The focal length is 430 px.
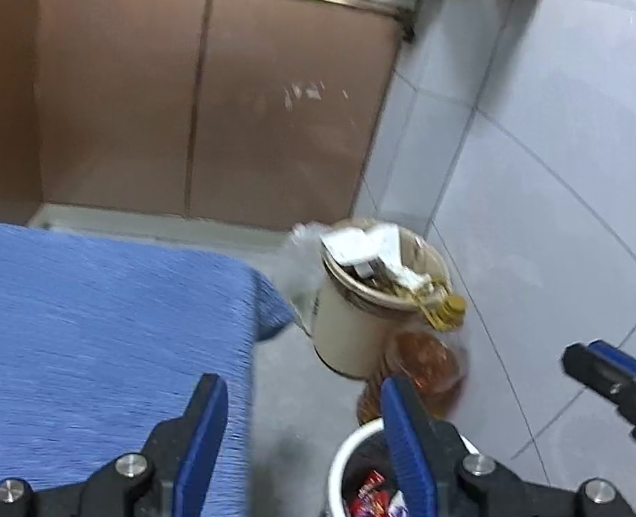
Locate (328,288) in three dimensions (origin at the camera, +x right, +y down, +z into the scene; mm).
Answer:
(22, 62, 871)

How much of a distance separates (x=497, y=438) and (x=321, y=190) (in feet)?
2.519

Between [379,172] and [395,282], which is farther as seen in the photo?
[379,172]

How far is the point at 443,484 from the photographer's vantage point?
0.071m

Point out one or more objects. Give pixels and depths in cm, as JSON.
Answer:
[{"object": "fuller beige bin", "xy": [367, 305], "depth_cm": 79.7}, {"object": "white-rimmed bin", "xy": [384, 506], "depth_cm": 59.6}]

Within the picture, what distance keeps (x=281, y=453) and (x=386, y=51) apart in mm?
919

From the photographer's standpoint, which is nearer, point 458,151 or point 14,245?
point 14,245

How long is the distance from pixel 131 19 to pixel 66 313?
0.794 m

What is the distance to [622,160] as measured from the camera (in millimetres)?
439

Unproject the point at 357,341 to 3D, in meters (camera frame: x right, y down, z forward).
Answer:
(0.083, 0.172, 0.867)

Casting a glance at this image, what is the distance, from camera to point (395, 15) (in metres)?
0.863

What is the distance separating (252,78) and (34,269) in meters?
0.729

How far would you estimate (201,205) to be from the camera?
1134 mm

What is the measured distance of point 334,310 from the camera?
34.19 inches

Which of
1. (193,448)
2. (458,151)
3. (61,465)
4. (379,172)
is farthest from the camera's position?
(379,172)

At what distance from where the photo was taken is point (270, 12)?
844 millimetres

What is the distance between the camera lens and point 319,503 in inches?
27.32

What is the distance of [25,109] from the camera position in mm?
837
